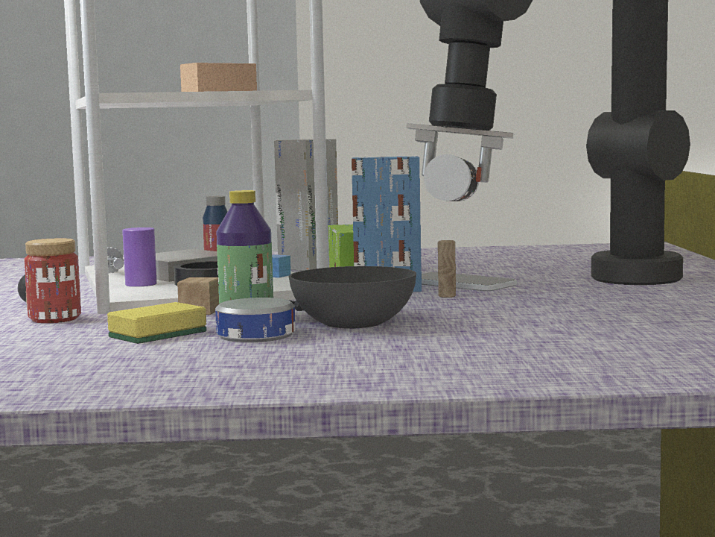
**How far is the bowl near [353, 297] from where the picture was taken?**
1.19m

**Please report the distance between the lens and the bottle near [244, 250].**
1.27m

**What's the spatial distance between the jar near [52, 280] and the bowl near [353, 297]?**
0.37m

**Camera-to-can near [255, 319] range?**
1.16m

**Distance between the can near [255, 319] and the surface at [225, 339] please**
0.05m

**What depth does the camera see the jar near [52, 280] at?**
1.30m

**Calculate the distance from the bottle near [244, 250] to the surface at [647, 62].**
0.61m

